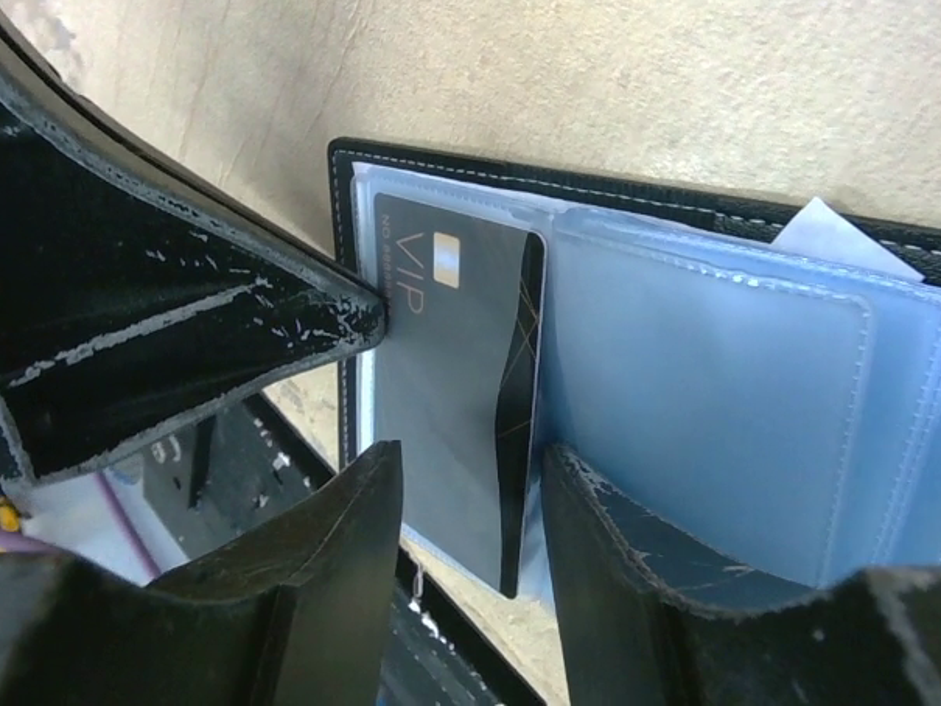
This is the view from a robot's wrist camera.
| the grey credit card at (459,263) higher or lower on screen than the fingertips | Higher |
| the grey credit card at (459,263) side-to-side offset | Left: 0.2 cm |
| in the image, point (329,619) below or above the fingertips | Below |
